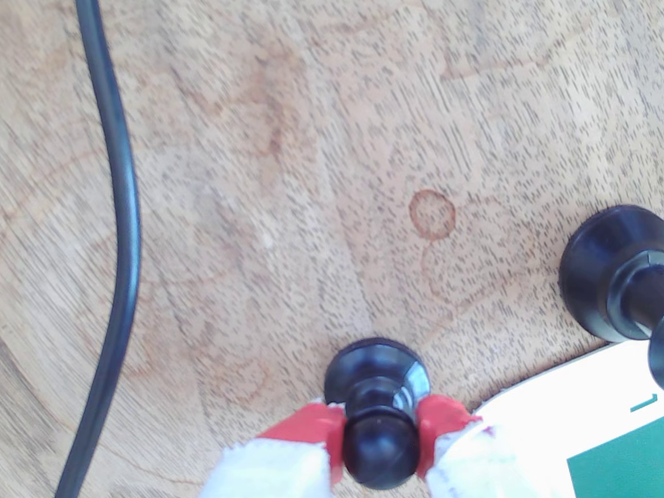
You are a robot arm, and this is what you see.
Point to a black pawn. x=375, y=370
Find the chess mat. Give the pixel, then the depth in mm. x=545, y=423, 125 mm
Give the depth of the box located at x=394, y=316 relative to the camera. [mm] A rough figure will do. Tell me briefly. I can't see the box here.
